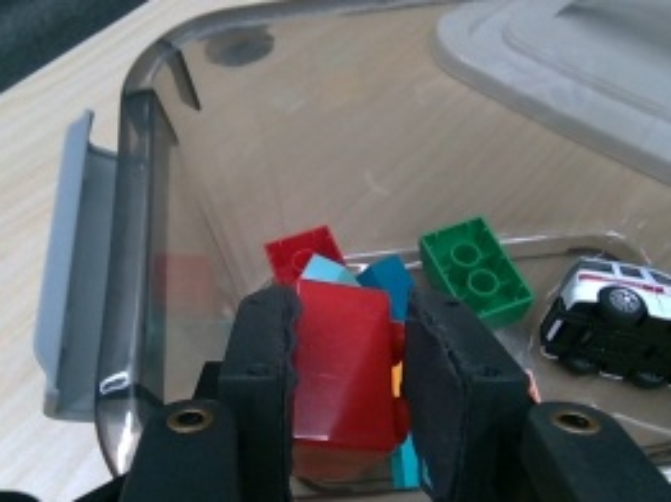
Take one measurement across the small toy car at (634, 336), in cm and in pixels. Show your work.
Physical span: about 4.7 cm
Opposite edges: (625, 378), (649, 271)
Span in pixels = sqrt((649 - 625)^2 + (378 - 271)^2) = 110 px
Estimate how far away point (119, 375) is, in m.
0.122
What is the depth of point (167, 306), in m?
0.149
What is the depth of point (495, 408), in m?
0.078
